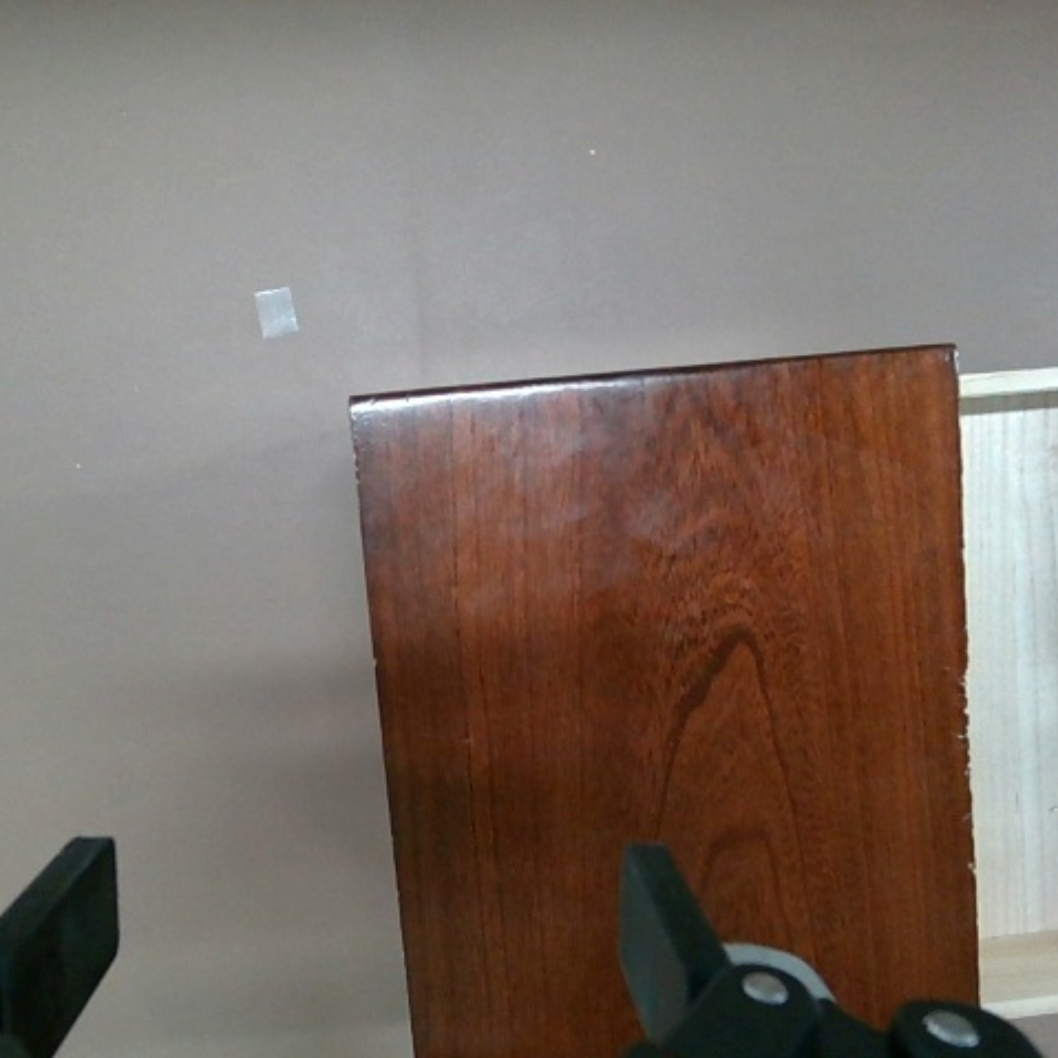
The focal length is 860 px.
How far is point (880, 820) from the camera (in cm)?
37.5
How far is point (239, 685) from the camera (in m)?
0.581
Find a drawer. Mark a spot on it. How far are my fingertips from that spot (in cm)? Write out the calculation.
Where the fingertips would meet: pixel (370, 861), depth ≈ 16.4 cm
Drawer: pixel (1041, 683), depth ≈ 46.8 cm
Forward = object depth - fingertip depth = 46.8 - 16.4 = 30.4 cm
Right of the fingertips ≈ 35.1 cm
Down from the fingertips ≈ 1.8 cm
Distance = √(forward² + right² + down²) = √(30.4² + 35.1² + 1.8²) = 46.5 cm
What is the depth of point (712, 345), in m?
0.562
